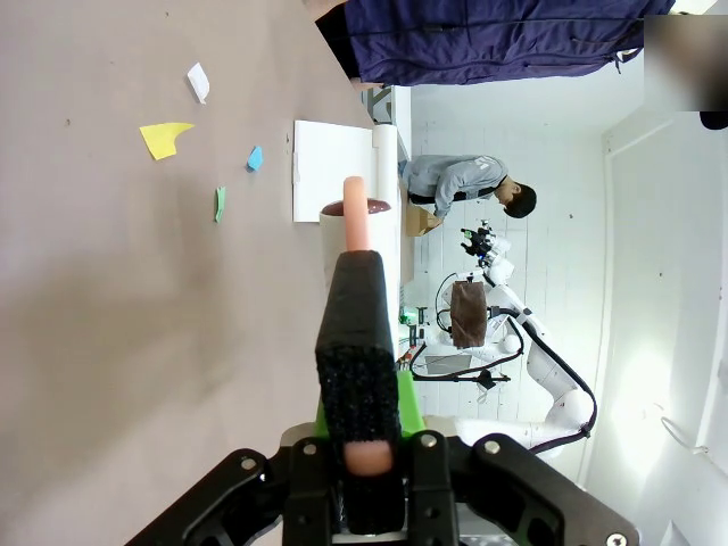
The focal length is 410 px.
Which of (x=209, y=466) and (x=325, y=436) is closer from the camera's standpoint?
(x=325, y=436)

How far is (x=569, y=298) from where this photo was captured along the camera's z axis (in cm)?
394.1

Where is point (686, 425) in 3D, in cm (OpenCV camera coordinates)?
(214.1, 89.8, 212.0)

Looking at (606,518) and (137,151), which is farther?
(137,151)

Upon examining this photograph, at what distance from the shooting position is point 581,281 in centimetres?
388.3

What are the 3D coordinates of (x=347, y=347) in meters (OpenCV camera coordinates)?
(-0.006, 0.012, 0.094)

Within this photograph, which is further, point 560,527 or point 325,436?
point 325,436

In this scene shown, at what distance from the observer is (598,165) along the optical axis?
370.7 centimetres

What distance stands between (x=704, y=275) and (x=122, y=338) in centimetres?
298.0

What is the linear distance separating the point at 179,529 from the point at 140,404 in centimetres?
13.0

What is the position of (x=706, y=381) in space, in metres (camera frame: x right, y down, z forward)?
(2.133, 0.557, 1.962)

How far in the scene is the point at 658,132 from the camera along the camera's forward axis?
2.547m

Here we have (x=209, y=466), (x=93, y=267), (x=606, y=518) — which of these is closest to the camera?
(x=606, y=518)

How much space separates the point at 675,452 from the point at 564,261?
7.462 feet

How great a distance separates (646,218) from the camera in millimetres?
2878

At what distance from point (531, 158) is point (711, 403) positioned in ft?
9.791

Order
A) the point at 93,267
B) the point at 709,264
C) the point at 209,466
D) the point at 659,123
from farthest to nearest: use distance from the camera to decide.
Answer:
the point at 659,123 > the point at 709,264 > the point at 209,466 > the point at 93,267

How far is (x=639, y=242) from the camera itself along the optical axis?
3024 mm

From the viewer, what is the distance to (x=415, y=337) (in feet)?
8.198

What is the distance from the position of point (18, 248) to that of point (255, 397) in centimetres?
22.8

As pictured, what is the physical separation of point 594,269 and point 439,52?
3.914 meters

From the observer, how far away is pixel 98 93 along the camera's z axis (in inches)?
5.41

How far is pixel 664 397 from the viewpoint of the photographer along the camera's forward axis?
2471mm
